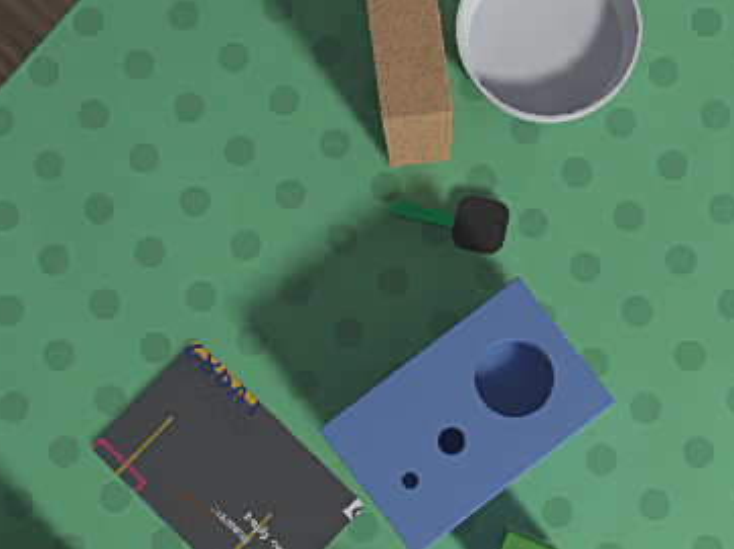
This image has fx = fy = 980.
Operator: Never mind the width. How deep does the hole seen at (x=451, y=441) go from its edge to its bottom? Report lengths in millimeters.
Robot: approximately 13 millimetres
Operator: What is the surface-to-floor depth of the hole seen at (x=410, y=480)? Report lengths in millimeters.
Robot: approximately 4 millimetres
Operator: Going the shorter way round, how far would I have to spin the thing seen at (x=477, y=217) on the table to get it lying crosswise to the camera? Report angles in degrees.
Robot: approximately 12 degrees
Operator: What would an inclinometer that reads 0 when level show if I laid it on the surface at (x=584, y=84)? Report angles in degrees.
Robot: approximately 0 degrees
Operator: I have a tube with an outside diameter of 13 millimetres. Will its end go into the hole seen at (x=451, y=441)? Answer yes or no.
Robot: no
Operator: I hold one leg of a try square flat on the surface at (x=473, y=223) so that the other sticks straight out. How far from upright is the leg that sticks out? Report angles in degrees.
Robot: approximately 0 degrees
